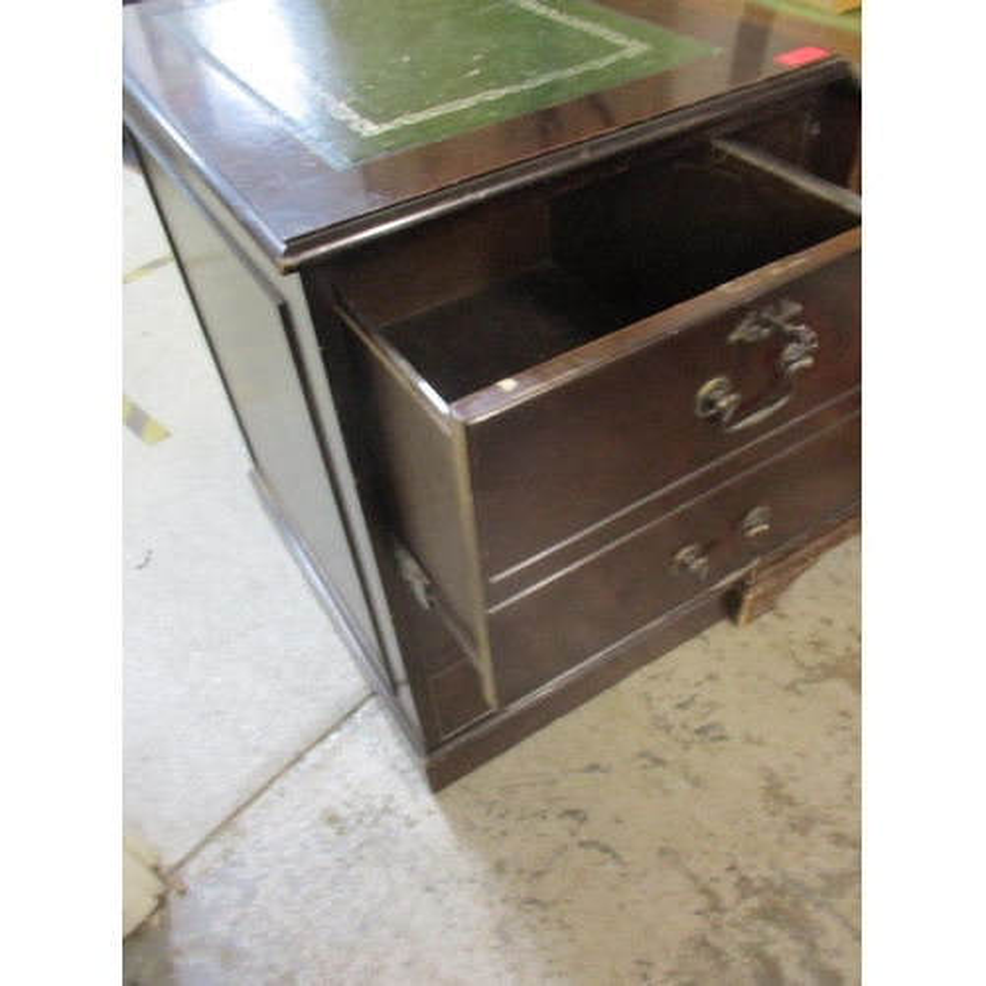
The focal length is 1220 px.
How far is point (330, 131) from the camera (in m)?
1.061
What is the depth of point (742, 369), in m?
1.038
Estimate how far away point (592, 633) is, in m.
1.156
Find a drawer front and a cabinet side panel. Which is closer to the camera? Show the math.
Drawer front: pixel (655, 417), depth ≈ 101.6 cm
Cabinet side panel: pixel (265, 385), depth ≈ 127.8 cm
Depths: 101.6 < 127.8
Closer to the camera: drawer front
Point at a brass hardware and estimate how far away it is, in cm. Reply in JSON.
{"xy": [787, 365], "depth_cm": 106.0}
